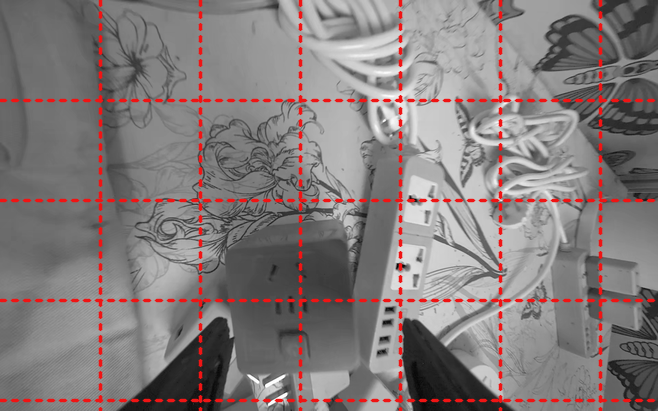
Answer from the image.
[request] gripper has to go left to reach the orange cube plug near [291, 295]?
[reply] yep
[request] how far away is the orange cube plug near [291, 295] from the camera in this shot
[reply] 9.9 centimetres
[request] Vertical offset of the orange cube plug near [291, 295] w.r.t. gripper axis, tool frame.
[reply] 0.9 centimetres up
